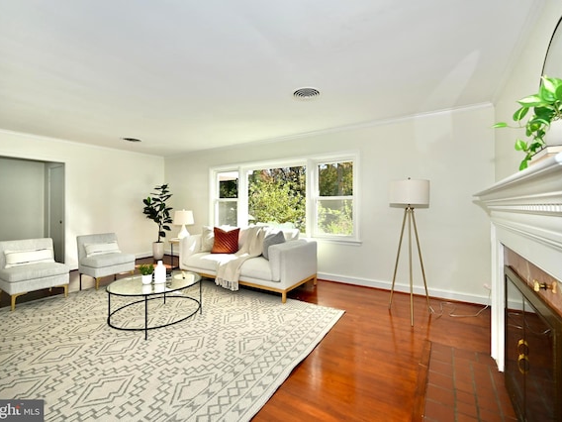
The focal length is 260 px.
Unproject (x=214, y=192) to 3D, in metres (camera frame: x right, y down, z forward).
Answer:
(-1.45, -0.40, 5.78)

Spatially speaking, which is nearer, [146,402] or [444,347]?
[146,402]

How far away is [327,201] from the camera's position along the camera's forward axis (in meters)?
4.33

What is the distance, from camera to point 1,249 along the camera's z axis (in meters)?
3.51

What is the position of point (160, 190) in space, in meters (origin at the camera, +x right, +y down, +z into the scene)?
(-2.91, -0.50, 6.49)

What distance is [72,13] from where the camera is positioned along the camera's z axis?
1.71 m

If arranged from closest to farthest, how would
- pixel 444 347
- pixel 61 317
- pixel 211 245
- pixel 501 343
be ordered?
pixel 501 343 → pixel 444 347 → pixel 61 317 → pixel 211 245

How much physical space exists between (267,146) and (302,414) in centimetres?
415

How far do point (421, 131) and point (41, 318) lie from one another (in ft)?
16.5

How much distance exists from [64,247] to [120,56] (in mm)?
4428

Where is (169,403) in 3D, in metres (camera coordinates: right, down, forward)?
(-0.69, 1.20, 1.67)

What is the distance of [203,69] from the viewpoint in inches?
93.6

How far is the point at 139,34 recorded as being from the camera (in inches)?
74.9

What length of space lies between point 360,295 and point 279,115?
268 centimetres

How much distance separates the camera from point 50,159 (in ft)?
16.0

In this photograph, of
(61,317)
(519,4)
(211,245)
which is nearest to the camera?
(519,4)

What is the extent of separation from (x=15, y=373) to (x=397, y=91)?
409 centimetres

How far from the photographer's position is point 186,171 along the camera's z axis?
6.25 m

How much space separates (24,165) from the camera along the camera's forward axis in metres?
5.78

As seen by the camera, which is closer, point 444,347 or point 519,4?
point 519,4

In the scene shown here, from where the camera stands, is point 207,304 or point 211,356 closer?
point 211,356

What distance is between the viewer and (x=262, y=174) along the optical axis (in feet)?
16.7

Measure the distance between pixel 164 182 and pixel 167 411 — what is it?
5855mm
